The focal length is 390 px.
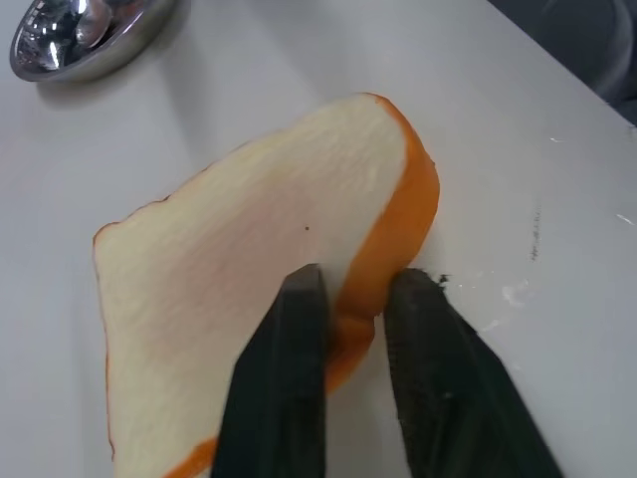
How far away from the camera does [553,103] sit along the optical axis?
0.410ft

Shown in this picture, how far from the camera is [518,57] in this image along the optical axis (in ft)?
0.446

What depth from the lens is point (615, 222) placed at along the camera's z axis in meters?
0.106

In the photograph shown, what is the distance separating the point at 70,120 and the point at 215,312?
0.197 m

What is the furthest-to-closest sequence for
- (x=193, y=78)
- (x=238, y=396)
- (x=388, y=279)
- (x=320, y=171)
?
(x=193, y=78), (x=320, y=171), (x=388, y=279), (x=238, y=396)

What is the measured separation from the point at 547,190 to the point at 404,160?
4.7 centimetres

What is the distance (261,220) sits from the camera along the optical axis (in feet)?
0.401

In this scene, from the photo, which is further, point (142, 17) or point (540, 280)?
point (142, 17)

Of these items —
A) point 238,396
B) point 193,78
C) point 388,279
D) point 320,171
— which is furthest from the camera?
point 193,78

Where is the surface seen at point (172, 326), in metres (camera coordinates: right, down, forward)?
(-0.046, 0.027, 0.123)

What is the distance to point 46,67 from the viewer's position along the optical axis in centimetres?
25.2

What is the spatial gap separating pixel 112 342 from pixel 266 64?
0.456ft

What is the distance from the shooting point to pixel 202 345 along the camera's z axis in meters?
0.115

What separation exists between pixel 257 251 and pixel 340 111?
5.4cm

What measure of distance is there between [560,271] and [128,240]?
146 millimetres

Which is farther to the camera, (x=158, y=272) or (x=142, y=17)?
(x=142, y=17)

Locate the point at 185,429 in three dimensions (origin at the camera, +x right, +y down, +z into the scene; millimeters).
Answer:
(-36, 51, 106)

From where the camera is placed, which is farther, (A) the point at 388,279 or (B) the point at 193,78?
(B) the point at 193,78

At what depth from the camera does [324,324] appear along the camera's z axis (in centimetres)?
7.2

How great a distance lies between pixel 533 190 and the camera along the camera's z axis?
115mm

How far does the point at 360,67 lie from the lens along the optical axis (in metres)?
0.159

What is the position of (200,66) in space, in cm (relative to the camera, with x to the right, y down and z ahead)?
(-6.4, -9.5, 21.0)

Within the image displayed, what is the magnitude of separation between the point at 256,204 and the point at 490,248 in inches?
2.85
